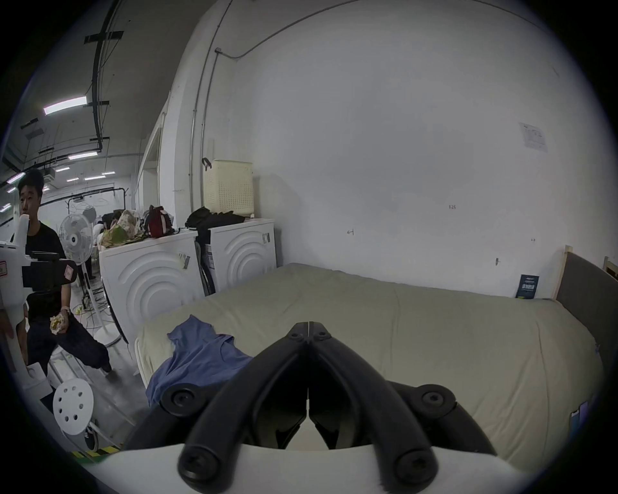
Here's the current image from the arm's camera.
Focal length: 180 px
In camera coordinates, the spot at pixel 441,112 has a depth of 69.1 centimeters.
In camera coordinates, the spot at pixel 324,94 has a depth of 106.7 centimeters.
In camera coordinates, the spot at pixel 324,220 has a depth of 130.0 centimeters.
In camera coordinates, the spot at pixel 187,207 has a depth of 154.9 centimeters.
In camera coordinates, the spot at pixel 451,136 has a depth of 70.9 centimeters.
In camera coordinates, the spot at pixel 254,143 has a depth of 153.5 centimeters.
